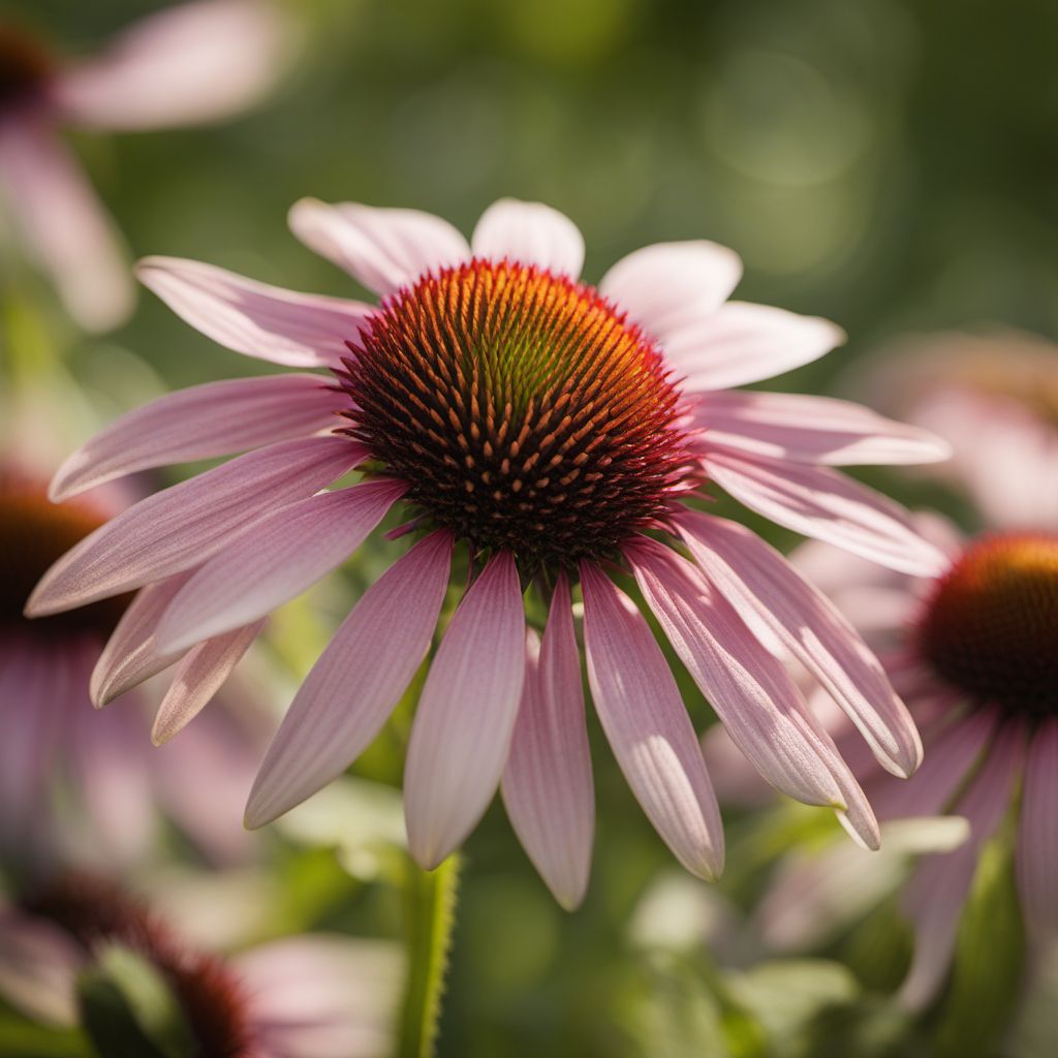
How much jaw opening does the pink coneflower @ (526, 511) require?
Approximately 3.2 in
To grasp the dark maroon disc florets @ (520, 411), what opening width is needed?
Approximately 1.3 in
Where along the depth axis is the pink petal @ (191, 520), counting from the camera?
Approximately 7.1 in
